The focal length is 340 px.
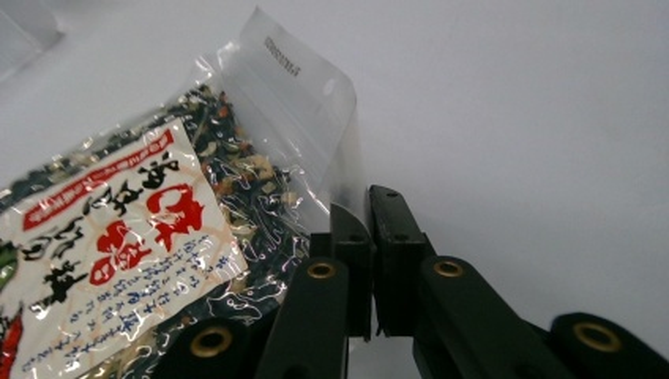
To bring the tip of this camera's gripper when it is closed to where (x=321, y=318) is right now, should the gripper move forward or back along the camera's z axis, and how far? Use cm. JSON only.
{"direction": "back", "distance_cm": 5.5}

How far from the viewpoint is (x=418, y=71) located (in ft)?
0.579

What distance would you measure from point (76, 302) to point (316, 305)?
0.370 feet

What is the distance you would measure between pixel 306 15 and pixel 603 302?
22.7cm

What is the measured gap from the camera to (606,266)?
0.109 meters

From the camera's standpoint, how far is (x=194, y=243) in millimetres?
126

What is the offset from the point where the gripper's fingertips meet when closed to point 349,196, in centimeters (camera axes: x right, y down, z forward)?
(-0.3, -0.6, 0.9)

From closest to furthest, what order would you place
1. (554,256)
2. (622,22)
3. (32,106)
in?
1. (554,256)
2. (622,22)
3. (32,106)

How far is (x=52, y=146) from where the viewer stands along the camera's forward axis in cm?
22.2

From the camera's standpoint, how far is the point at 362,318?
0.078 metres

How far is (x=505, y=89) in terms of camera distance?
0.514 feet

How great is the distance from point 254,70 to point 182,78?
0.204 ft

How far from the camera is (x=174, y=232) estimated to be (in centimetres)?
13.2

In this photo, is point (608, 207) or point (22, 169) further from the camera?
point (22, 169)

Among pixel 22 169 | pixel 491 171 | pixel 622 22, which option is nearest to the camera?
pixel 491 171

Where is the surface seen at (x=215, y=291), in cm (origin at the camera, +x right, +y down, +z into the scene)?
(-4.0, 3.4, 11.5)

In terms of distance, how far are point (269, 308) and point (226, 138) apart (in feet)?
0.302

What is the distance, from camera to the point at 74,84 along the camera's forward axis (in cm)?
26.1

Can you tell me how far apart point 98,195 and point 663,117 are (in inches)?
9.34

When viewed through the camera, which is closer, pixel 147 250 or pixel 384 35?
pixel 147 250

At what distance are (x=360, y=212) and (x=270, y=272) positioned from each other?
0.034 metres

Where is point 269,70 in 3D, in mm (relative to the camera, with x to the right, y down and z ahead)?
(-37, -70, 199)

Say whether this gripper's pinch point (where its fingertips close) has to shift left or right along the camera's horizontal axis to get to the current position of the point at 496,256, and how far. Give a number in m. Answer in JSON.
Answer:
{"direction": "right", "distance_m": 0.048}

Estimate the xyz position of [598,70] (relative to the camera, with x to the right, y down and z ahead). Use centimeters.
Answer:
(11.7, -5.3, 15.0)

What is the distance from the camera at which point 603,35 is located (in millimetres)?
160

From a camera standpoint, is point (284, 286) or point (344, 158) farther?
point (344, 158)

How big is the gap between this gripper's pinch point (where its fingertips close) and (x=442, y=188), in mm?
44
